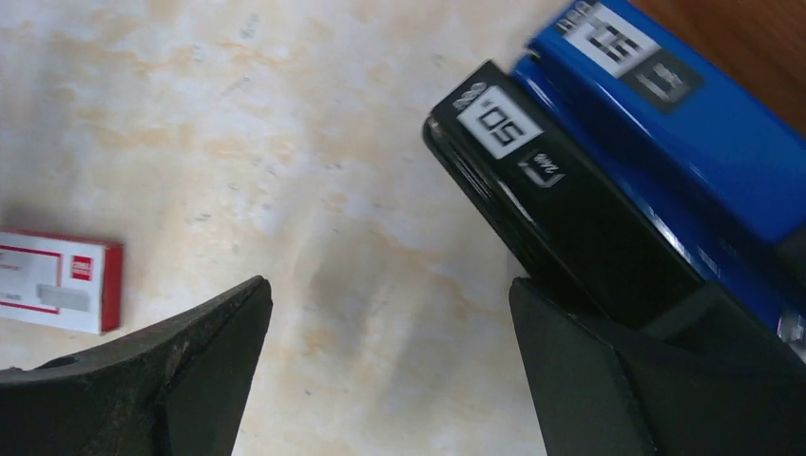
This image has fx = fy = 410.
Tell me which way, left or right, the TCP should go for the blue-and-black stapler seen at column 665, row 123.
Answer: Right.
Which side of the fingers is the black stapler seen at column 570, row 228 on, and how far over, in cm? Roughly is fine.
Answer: Right 5 centimetres.
